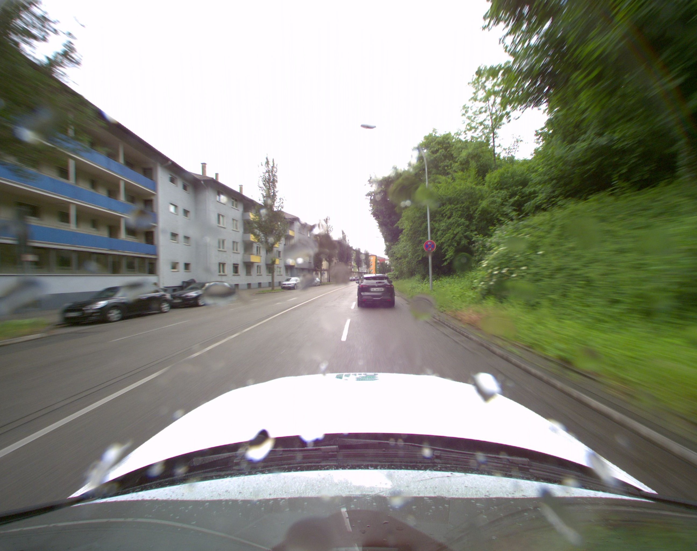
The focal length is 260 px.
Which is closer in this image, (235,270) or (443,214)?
(443,214)

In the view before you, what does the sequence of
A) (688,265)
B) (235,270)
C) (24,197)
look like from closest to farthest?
1. (688,265)
2. (24,197)
3. (235,270)

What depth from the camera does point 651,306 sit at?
13.9 feet

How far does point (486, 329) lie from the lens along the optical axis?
20.3 feet

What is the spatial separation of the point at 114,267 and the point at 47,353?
699 inches

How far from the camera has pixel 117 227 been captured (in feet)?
63.9

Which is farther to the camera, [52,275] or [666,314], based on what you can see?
[52,275]

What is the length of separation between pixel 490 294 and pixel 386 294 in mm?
4236

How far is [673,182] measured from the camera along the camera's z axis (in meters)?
6.99

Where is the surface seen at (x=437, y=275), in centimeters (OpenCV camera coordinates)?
(686, 10, 2127)

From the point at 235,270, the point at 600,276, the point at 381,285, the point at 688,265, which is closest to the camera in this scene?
the point at 688,265

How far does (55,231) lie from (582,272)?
73.7 feet

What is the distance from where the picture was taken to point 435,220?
18.3m

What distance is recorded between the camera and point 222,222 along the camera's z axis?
2989 centimetres

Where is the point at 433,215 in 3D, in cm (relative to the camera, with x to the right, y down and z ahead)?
(598, -435, 1957)

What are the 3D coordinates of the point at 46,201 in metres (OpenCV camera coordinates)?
(-16.92, -3.93, 14.39)

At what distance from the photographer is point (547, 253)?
841cm

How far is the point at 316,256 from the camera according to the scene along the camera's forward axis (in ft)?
170

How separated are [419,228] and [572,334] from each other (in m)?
14.9

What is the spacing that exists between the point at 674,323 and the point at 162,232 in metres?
28.4

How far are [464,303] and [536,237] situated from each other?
3.92 m

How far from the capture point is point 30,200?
13864 millimetres

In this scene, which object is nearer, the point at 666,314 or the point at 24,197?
the point at 666,314
